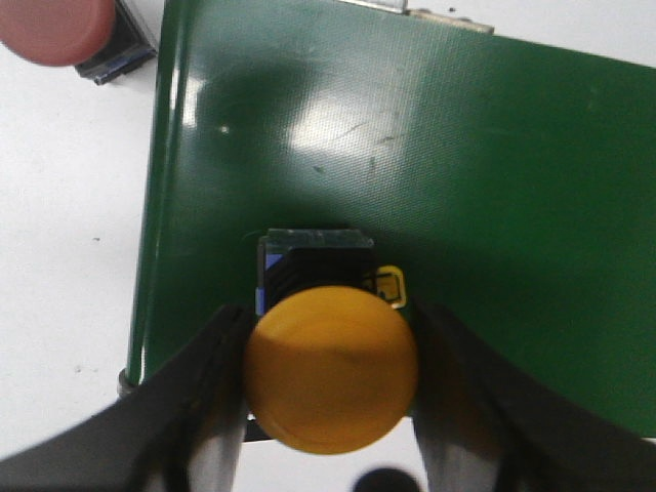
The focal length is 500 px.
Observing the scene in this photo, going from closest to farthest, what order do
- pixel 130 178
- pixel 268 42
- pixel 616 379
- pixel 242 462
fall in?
pixel 268 42, pixel 616 379, pixel 130 178, pixel 242 462

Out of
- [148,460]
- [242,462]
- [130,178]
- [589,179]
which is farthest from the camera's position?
[242,462]

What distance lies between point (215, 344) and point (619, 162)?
167mm

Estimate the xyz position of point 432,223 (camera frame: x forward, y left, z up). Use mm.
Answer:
(189, -39, 0)

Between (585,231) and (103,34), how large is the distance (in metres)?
0.185

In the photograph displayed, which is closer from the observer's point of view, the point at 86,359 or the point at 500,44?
the point at 500,44

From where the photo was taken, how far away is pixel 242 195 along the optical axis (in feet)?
0.586

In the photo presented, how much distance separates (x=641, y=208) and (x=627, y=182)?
0.012 m

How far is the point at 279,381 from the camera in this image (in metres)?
0.105

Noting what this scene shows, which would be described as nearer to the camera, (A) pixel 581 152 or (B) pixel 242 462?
(A) pixel 581 152

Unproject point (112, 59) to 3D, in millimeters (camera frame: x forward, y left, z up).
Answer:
(194, 83, 63)

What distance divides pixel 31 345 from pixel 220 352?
0.203 m

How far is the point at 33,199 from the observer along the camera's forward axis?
0.774 ft

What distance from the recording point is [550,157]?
0.617ft

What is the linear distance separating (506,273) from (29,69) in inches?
8.74

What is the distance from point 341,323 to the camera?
0.107 meters

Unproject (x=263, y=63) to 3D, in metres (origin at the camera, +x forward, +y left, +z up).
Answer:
(0.170, 0.022, 0.054)

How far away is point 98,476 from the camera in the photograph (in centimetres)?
5.6

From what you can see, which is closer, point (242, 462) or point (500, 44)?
point (500, 44)

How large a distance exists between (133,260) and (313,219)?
11.2cm

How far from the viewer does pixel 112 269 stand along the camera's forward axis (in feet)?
0.810

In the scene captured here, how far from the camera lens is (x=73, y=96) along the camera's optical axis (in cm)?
22.9

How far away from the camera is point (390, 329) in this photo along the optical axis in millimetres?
110
